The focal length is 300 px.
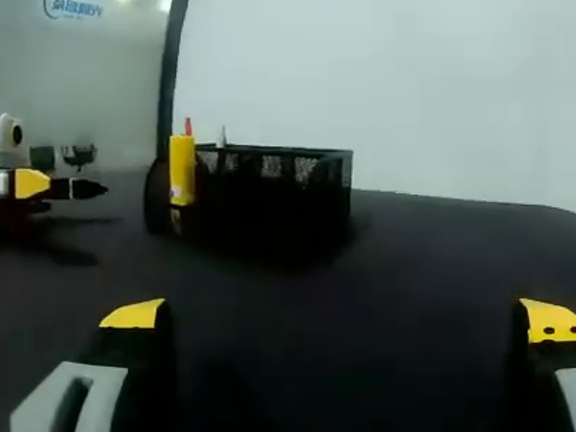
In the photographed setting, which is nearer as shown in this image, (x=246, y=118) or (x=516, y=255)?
(x=516, y=255)

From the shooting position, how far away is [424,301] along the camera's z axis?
0.195m

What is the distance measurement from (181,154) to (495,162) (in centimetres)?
54.5

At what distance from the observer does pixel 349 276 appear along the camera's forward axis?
0.246 meters

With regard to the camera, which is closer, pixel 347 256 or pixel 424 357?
pixel 424 357

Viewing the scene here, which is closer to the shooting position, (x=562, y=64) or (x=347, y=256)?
(x=347, y=256)

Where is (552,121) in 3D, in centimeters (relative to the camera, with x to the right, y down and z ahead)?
(49.3, -16.2, 38.3)

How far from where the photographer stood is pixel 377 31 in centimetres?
55.0

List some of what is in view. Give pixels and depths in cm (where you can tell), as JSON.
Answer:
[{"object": "glue stick", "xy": [182, 169], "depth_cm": 32.5}, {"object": "holder", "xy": [272, 199], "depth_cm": 33.9}, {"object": "glass partition", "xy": [39, 13]}]

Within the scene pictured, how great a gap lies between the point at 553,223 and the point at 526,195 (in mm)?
152

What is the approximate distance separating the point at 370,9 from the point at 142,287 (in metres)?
0.683

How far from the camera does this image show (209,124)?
903mm

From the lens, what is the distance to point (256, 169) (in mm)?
346

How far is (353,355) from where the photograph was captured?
0.150m

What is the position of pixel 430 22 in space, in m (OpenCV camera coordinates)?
(0.284, -0.402, 0.479)

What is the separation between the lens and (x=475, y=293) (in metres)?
0.195

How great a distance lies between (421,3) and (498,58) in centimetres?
20.9

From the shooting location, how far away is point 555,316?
0.069 m
